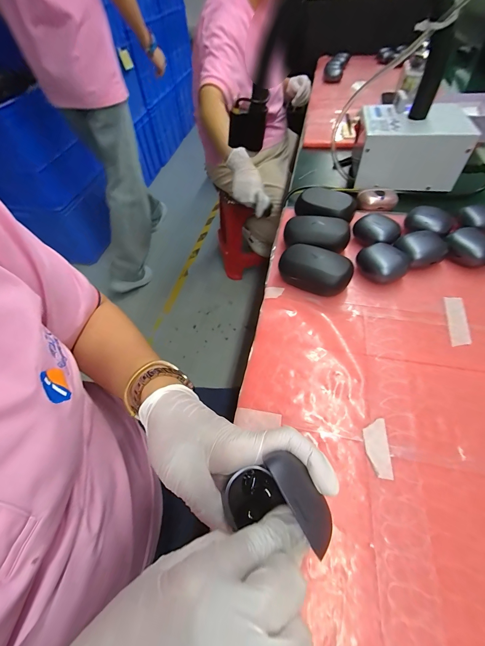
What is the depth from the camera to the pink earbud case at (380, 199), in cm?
43.8
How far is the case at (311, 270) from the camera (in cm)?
34.0
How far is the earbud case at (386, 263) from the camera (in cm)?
33.9
